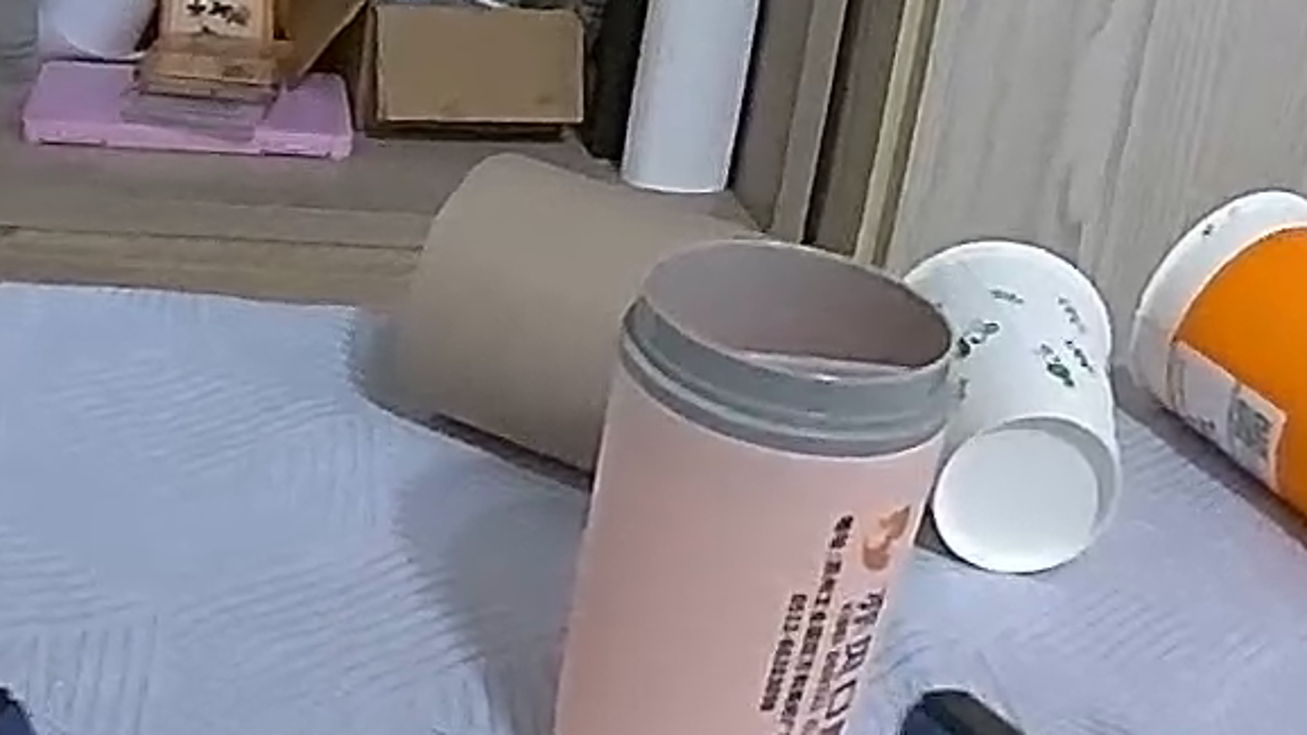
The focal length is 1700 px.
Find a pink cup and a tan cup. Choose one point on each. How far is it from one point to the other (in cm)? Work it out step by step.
Pink cup: pixel (745, 564), depth ~ 28.7 cm
Tan cup: pixel (532, 331), depth ~ 43.6 cm
Difference in the image plane ~ 4.9 cm
Depth difference = 43.6 - 28.7 = 14.9 cm
Straight-line distance = sqrt(difference in the image plane**2 + depth difference**2) = sqrt(4.9**2 + 14.9**2) = 15.7 cm
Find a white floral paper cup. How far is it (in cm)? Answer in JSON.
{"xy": [1020, 399], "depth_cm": 42.2}
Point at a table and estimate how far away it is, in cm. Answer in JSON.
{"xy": [91, 643], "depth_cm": 37.0}
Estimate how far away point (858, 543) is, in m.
0.285
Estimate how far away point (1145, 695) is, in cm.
39.5
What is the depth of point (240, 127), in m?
0.888
